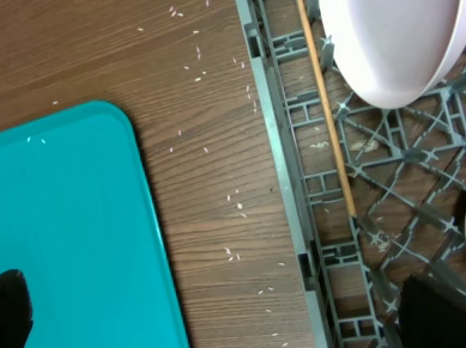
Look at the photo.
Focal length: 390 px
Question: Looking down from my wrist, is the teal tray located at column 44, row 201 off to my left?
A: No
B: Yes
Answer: B

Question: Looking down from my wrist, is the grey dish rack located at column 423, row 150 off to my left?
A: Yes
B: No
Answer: B

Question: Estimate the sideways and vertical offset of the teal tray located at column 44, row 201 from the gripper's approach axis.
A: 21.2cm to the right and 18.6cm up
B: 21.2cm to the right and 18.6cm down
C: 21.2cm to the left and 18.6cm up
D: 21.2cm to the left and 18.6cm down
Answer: D

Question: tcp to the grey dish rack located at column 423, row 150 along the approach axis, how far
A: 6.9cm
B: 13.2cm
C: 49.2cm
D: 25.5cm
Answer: D

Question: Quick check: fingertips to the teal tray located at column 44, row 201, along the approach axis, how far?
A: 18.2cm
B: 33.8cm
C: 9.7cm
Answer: B

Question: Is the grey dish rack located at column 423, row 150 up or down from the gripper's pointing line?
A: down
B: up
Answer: A

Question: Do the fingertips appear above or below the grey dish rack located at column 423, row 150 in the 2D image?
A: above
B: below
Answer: B

